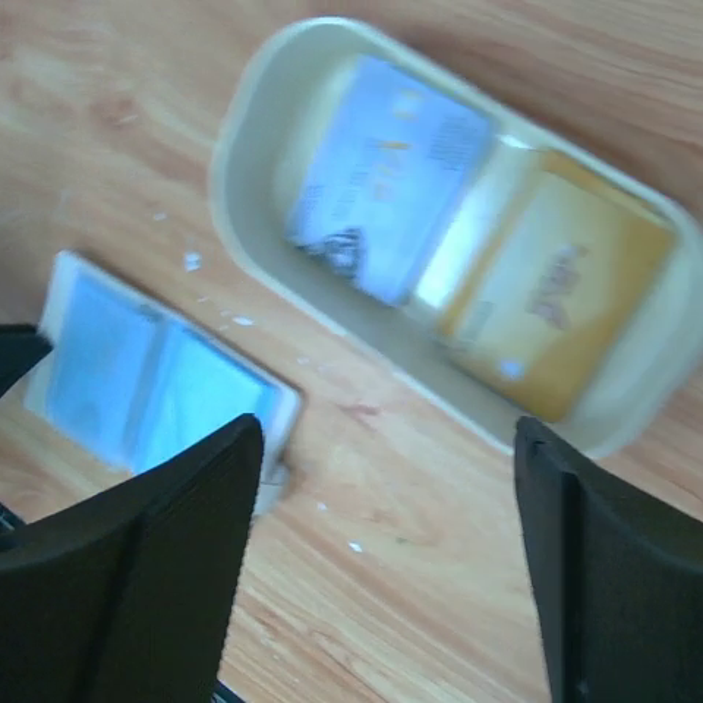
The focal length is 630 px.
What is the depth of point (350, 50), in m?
0.251
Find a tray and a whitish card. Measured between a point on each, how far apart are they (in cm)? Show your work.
Tray: at (237, 191), depth ≈ 26.3 cm
Whitish card: at (391, 176), depth ≈ 25.9 cm
Gap across the image ≈ 6.5 cm
Depth gap = 26.3 − 25.9 = 0.4 cm
Total distance = √(gap across the image² + depth gap²) = √(6.5² + 0.4²) = 6.5 cm
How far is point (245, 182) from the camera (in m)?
0.265
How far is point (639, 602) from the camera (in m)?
0.068
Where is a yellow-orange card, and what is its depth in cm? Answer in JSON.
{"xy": [560, 286], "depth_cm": 24.2}
